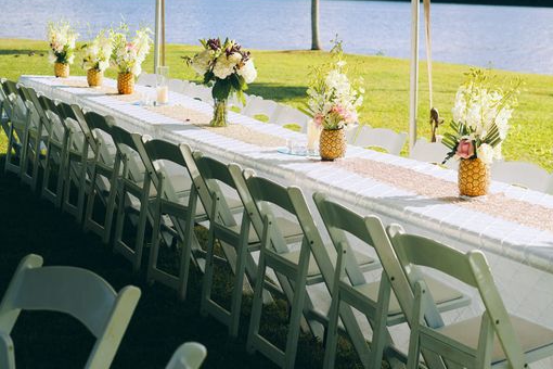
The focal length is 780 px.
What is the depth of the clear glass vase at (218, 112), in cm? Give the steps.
Edge pixels: (218, 100), (218, 127)
Actual span ≈ 18.5 cm
Apparent span = 127 - 100 = 27 px
Depth = focal length × actual span / apparent span = 780 × 18.5 / 27 = 534.4 cm
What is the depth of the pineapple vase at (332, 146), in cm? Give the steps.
Edge pixels: (332, 129), (332, 161)
Actual span ≈ 17.7 cm
Apparent span = 161 - 129 = 32 px
Depth = focal length × actual span / apparent span = 780 × 17.7 / 32 = 431.4 cm
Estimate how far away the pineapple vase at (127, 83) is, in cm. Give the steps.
Edge pixels: (126, 72), (126, 95)
Actual span ≈ 20.0 cm
Apparent span = 95 - 72 = 23 px
Depth = focal length × actual span / apparent span = 780 × 20.0 / 23 = 678.3 cm
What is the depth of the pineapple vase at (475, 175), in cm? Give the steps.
Edge pixels: (473, 157), (473, 197)
Actual span ≈ 17.9 cm
Apparent span = 197 - 157 = 40 px
Depth = focal length × actual span / apparent span = 780 × 17.9 / 40 = 349.0 cm
